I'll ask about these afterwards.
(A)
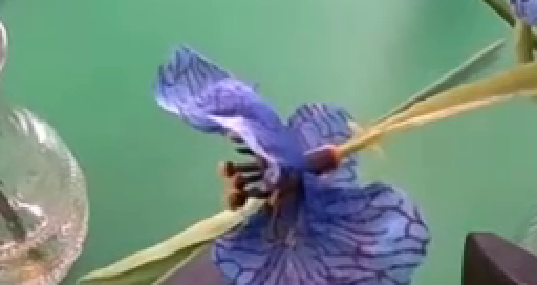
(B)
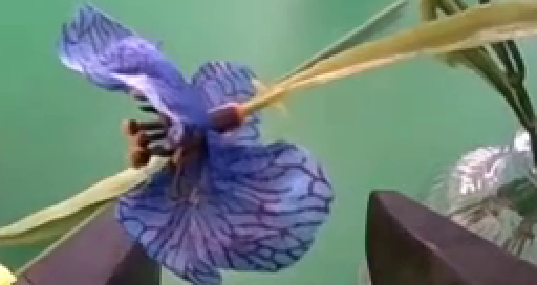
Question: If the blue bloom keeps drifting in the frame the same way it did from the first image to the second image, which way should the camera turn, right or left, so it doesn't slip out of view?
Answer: left

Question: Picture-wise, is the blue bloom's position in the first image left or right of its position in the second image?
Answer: right

